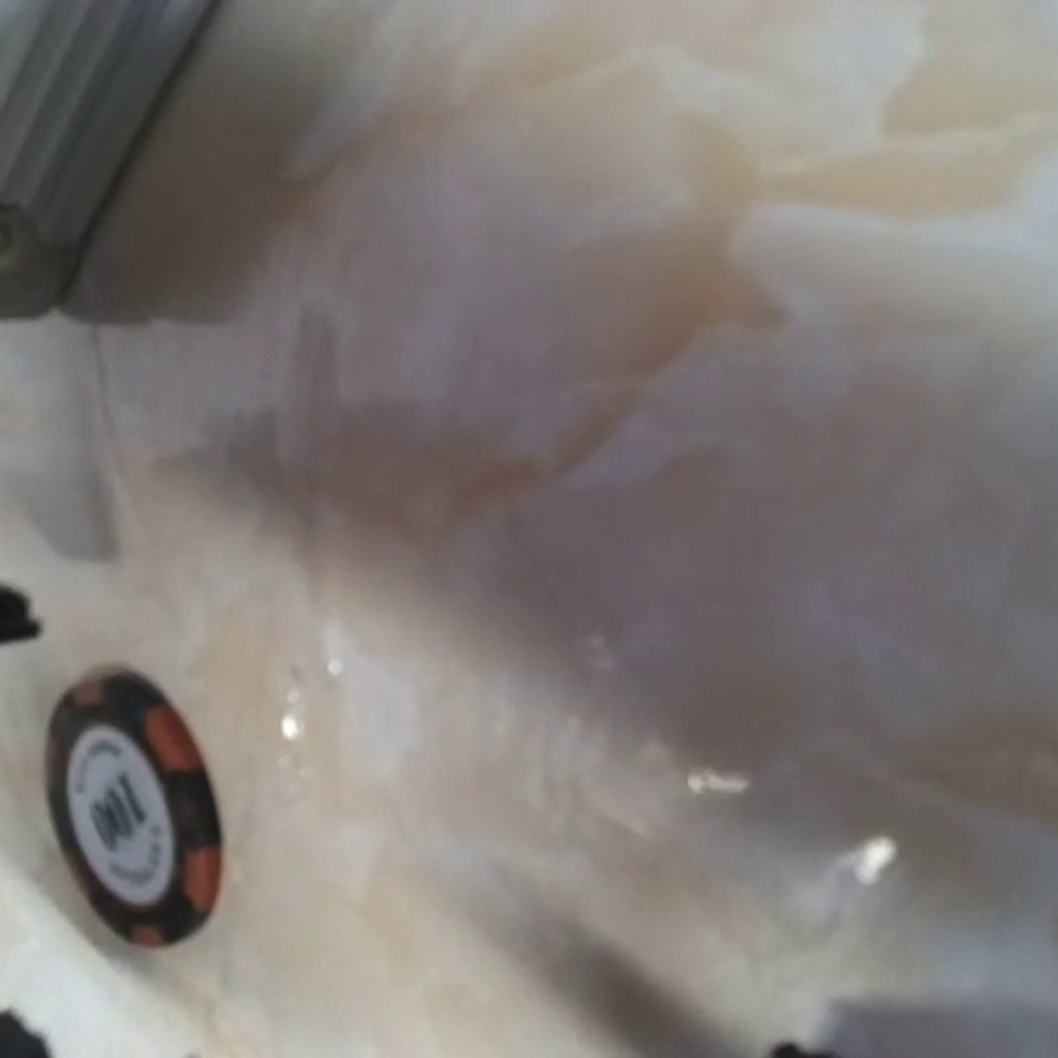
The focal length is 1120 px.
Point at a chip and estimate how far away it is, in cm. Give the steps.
Location: (135, 814)
Edges: (99, 670), (167, 944)
Size in the image = √((167 - 99)² + (944 - 670)²) = 282 px
Real size ≈ 4.0 cm
Depth = focal length × real size / size in the image = 1120 × 4.0 / 282 = 15.9 cm
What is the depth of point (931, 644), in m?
0.085
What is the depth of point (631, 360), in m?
0.099
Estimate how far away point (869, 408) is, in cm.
8.6
